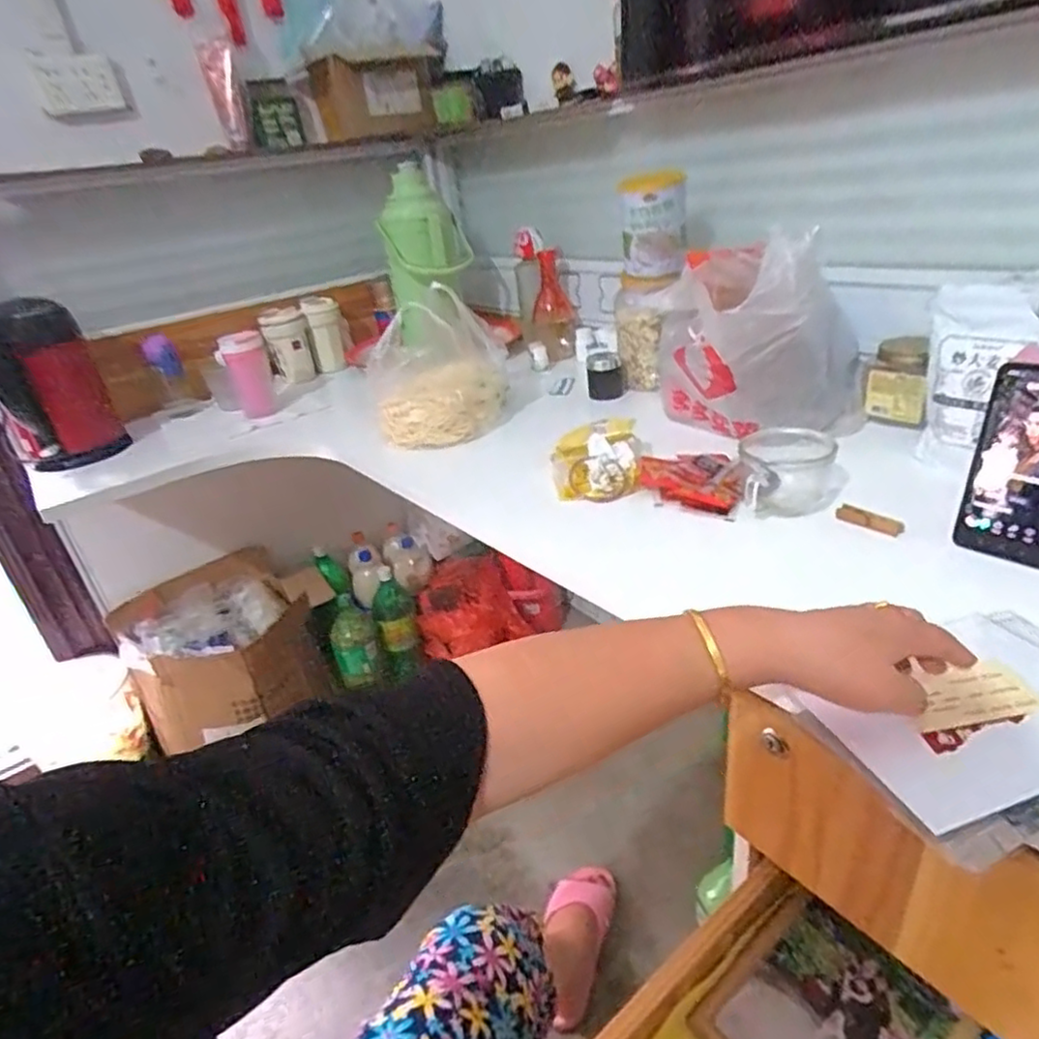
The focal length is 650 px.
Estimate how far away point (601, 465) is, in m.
0.767
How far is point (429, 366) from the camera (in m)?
0.936
